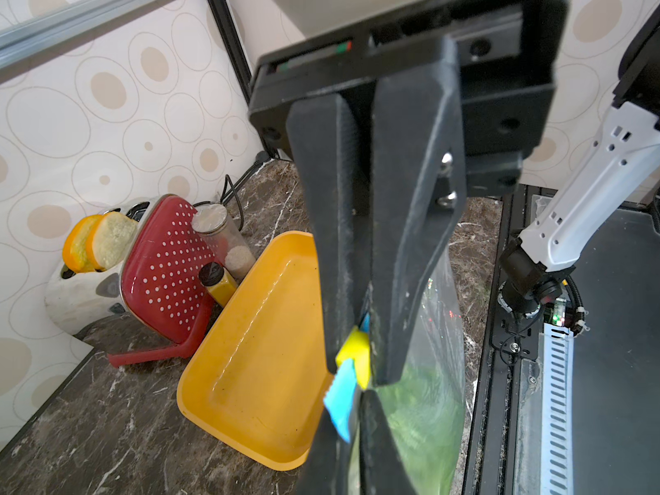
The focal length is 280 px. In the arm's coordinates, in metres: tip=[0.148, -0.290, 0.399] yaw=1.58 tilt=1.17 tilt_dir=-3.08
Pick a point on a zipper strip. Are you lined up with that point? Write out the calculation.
Zipper strip: pixel (340, 400)
Spot straight below the gripper: (388, 471)
Gap right in the image ≈ 0.000 m
Gap up in the image ≈ -0.005 m (measured parallel to the ground, though from here the point appears above the landing spot)
Image right, in the arm's axes = (cos(yaw), sin(yaw)) = (cos(1.58), sin(1.58)) = (-0.009, 1.000)
Image up, in the arm's axes = (-sin(yaw), cos(yaw)) = (-1.000, -0.009)
Move = gap right · image right + gap up · image up = 0.000 · (-0.009, 1.000) + (-0.005) · (-1.000, -0.009) = (0.005, 0.000) m
Goal = tip + move = (0.148, -0.290) + (0.005, 0.000) = (0.153, -0.290) m
Length of the move = √(0.005² + 0.000²) = 0.005 m
Lined up (within 0.02 m)? 0.005 < 0.02, so yes
